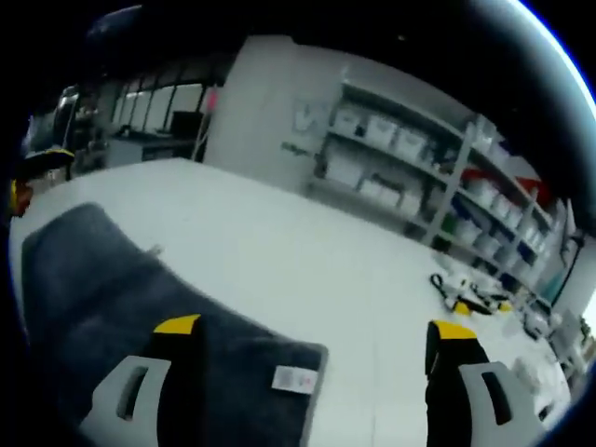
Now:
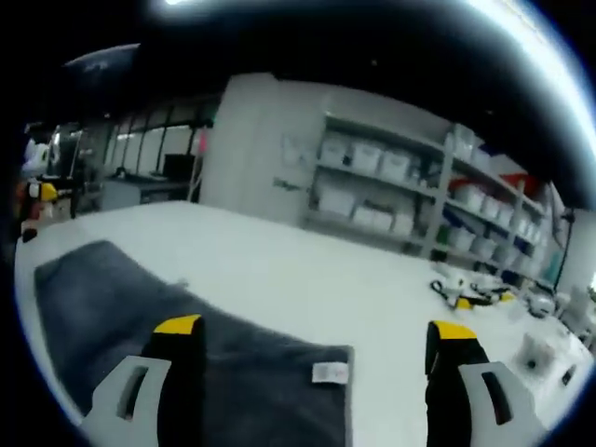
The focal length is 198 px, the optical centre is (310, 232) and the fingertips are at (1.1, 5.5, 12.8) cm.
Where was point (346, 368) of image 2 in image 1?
[315, 375]
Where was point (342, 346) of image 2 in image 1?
[314, 345]
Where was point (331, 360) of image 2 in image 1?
[299, 365]
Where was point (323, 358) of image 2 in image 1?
[290, 358]
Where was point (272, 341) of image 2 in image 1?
[239, 331]
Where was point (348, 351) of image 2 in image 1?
[321, 352]
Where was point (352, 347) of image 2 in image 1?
[325, 348]
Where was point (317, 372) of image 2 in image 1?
[279, 377]
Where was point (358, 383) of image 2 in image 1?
[326, 392]
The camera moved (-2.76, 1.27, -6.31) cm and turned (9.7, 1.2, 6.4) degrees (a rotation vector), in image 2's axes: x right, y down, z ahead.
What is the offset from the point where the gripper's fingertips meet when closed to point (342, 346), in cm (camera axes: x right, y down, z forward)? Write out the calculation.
Same point in image 1: (314, 345)
Lens distortion: noticeable, but triangulation still works here
With the camera's turn undone = (314, 345) rotated by (-9.7, -1.2, -6.4) degrees = (326, 393)
Shift in y = 393 - 346 = 47 px
Pixels from centre = 393 - 232 = 161 px
Depth = (focal length * move down - pixels from centre * move ahead) / shift = (198 * 1.27 - 161 * (-6.31)) / 47 = (251.46 - (-1015.91)) / 47 = 1267.37 / 47 = 27.0 cm
Right of the camera ~ 5.0 cm
Down from the camera ~ 17.9 cm
From the fingertips = (right, down, depth) - fingertips = (5.0, 17.9, 27.0) - (1.1, 5.5, 12.8) = (3.9, 12.4, 14.2) cm
If I closed now, would that point be between the fingertips? no
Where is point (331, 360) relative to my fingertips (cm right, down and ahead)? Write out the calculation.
Same point in image 1: (299, 365)
Lens distortion: noticeable, but triangulation still works here
With the camera's turn undone = (299, 365) rotated by (-9.7, -1.2, -6.4) degrees = (312, 421)
Shift in y = 421 - 360 = 61 px
Pixels from centre = 421 - 232 = 189 px
Depth = (focal length * move down - pixels from centre * move ahead) / shift = (198 * 1.27 - 189 * (-6.31)) / 61 = (251.46 - (-1192.59)) / 61 = 1444.05 / 61 = 23.7 cm
Right of the camera ~ 3.1 cm
Down from the camera ~ 18.2 cm
From the fingertips = (right, down, depth) - fingertips = (3.1, 18.2, 23.7) - (1.1, 5.5, 12.8) = (2.0, 12.7, 10.9) cm
If I closed now, would that point be between the fingertips? no
